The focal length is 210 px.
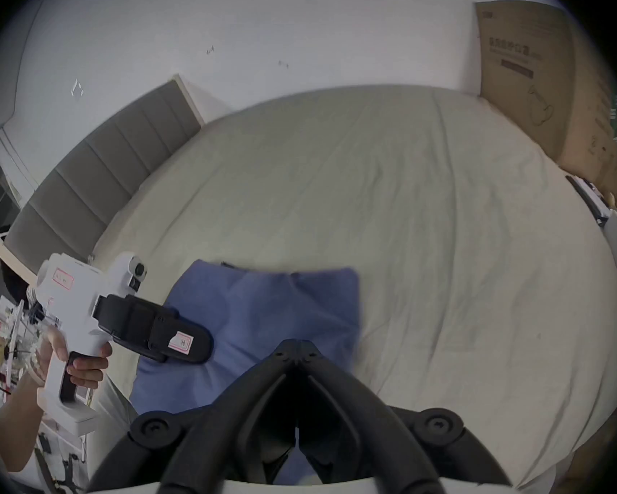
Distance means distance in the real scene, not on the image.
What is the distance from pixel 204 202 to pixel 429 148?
0.45 meters

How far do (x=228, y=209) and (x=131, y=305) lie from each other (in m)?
0.23

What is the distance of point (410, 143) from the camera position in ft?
1.11

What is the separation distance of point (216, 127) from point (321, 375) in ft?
3.36

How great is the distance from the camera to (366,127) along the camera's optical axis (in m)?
0.41

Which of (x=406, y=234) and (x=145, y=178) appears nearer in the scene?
(x=406, y=234)

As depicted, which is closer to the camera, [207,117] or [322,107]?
[322,107]

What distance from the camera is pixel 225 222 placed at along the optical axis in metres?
0.32

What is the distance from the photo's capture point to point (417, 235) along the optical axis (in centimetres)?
22.1

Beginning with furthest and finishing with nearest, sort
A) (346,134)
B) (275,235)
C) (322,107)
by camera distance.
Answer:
(322,107) > (346,134) > (275,235)

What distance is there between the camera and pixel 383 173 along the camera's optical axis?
0.30 metres

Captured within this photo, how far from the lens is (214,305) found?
0.21 meters

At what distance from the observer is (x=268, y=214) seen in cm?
30.0

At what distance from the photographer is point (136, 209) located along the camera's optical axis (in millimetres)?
506

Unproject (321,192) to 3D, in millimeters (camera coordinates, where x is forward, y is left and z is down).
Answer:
(301, -20, -81)

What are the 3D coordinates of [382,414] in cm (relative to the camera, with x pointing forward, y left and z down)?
(4.7, -2.4, 5.1)

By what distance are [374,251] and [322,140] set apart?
0.30 meters

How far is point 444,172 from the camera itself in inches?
10.77

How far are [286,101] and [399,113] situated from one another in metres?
0.52

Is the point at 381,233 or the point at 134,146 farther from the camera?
the point at 134,146

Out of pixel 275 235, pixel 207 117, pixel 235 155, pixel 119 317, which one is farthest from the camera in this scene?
pixel 207 117

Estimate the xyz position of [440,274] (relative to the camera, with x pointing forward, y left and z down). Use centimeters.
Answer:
(18.7, -13.9, 2.7)
